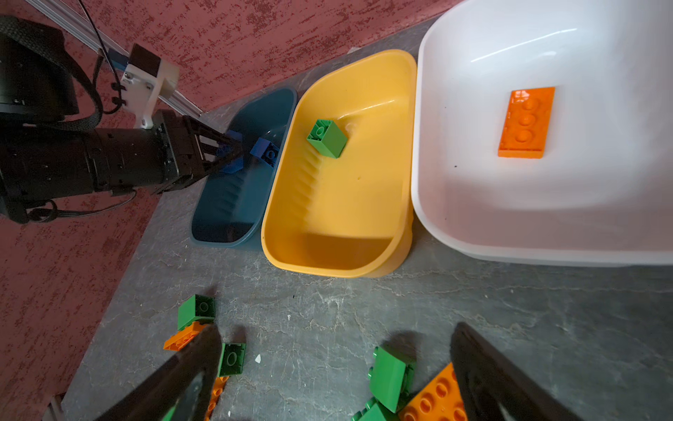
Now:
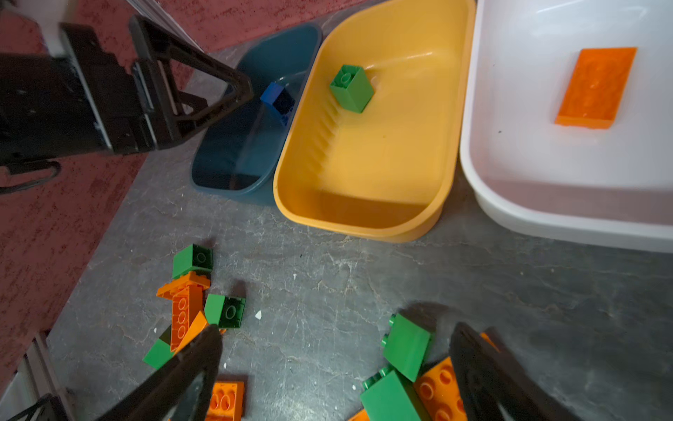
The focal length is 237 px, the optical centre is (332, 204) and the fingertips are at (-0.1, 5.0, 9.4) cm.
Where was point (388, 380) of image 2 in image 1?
[371, 414]
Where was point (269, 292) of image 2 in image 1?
[266, 334]
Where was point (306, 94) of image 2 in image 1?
[286, 148]
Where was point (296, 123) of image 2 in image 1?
[278, 175]
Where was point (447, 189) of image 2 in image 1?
[404, 224]
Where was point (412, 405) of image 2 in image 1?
out of view
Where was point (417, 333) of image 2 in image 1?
[395, 365]
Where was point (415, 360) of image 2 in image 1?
[394, 392]
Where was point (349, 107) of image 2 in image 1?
[327, 154]
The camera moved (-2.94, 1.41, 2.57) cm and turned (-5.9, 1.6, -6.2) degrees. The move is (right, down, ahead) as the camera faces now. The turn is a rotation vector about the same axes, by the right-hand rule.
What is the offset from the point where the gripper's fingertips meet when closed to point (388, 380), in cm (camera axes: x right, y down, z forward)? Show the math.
Same point in image 1: (371, 414)
Lens distortion: small
Without the rotation = (371, 414) rotated by (5.9, -1.6, 6.2) degrees = (342, 376)
Parallax in x = 342 - 388 = -46 px
Pixels from centre = 342 - 332 = 10 px
Depth = (focal length · move right - pixels from centre · move ahead) / parallax = (237 · (-2.94) - 10 · 2.57) / (-46) = (-696.78 - 25.7) / (-46) = -722.48 / (-46) = 15.7 cm
Right of the camera ≈ 3.7 cm
Down from the camera ≈ 11.0 cm
Offset = (right, down, depth) - fingertips = (3.7, 11.0, 15.7) - (-0.1, 5.0, 9.4) = (3.8, 6.0, 6.3) cm
Between the fingers? no
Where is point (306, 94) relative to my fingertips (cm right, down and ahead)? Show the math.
Same point in image 1: (286, 148)
Lens distortion: small, but non-square pixels can throw off triangulation
Depth ≈ 26.6 cm
Right of the camera ≈ -2.9 cm
Down from the camera ≈ -11.5 cm
Offset = (right, down, depth) - fingertips = (-2.9, -11.5, 26.6) - (-0.1, 5.0, 9.4) = (-2.8, -16.5, 17.2) cm
Between the fingers? no
